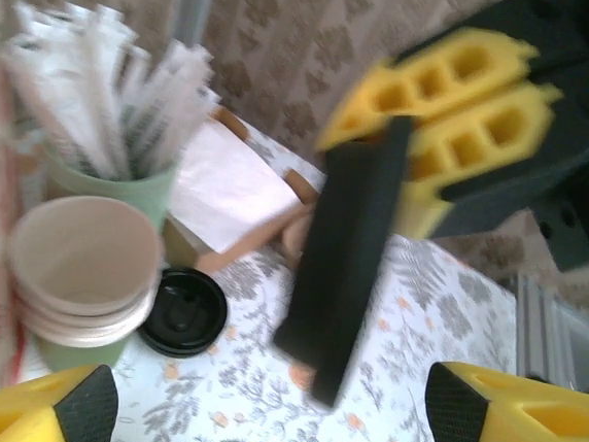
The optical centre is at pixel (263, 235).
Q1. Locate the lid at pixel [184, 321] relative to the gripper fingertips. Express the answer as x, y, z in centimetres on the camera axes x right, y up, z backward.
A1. -7.8, -5.0, -29.9

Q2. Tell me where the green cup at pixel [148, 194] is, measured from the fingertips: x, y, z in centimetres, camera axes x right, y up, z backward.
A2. -9.2, 6.7, -22.3

